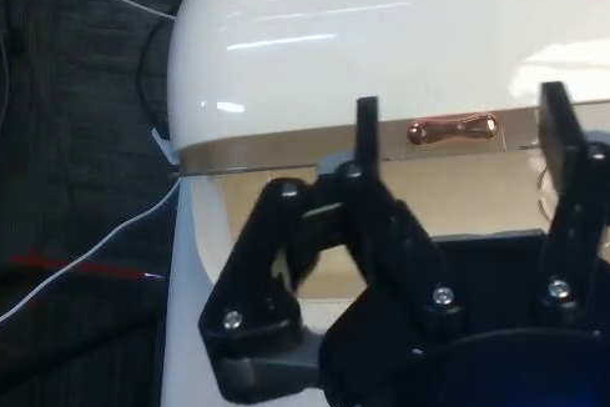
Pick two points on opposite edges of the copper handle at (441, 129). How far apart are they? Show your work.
Actual size ≈ 4.5 cm
Edges: (406, 133), (498, 124)
Size in pixels = sqrt((498 - 406)^2 + (133 - 124)^2) = 92 px
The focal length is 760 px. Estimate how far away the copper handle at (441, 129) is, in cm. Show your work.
Distance from the camera = focal length * actual size / size in pixels = 760 * 4.5 / 92 = 37.2 cm
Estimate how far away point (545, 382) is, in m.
0.120
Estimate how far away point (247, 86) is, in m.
0.385
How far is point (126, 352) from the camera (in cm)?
152.6
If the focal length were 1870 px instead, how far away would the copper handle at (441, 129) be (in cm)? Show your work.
Distance from the camera = focal length * actual size / size in pixels = 1870 * 4.5 / 92 = 91.5 cm
